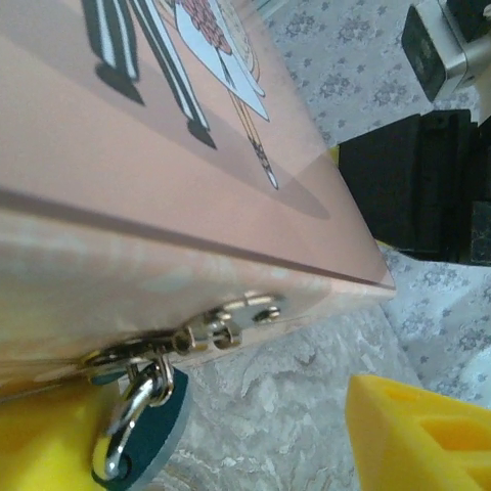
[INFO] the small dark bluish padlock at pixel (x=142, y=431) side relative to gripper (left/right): left
